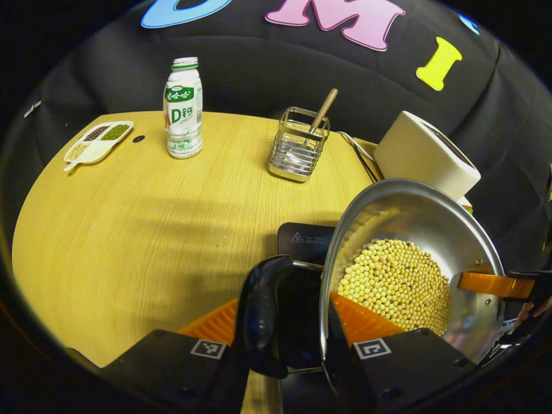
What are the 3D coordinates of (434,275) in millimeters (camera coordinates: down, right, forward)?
(97, 193, 169)

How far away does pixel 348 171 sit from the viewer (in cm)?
39.4

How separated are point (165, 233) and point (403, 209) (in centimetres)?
29.2

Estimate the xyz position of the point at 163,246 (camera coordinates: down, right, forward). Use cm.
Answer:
(5.4, -14.1, 21.1)

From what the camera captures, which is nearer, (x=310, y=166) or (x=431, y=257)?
(x=431, y=257)

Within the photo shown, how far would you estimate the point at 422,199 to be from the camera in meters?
0.180

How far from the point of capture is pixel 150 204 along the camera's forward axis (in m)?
0.247

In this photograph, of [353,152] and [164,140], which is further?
[353,152]

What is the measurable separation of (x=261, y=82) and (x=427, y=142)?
0.468 metres

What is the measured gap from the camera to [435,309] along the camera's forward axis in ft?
0.453

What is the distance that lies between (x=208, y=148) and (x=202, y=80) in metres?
0.314

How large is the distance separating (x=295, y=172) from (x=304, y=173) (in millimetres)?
15

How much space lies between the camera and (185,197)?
0.267 metres

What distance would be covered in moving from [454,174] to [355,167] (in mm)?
228

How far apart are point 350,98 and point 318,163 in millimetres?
340

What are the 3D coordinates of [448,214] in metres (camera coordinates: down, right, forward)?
(0.010, 0.212, 0.173)

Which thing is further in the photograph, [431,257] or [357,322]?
[431,257]

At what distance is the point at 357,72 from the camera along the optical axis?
0.421 meters

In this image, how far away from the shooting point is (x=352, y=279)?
168mm

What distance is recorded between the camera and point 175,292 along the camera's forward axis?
0.588 feet

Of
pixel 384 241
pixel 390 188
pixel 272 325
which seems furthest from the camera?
pixel 384 241

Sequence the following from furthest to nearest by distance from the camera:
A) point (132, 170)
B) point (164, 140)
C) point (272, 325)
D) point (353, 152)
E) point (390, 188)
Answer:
point (353, 152) > point (164, 140) > point (132, 170) > point (390, 188) > point (272, 325)

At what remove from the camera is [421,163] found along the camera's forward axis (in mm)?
279
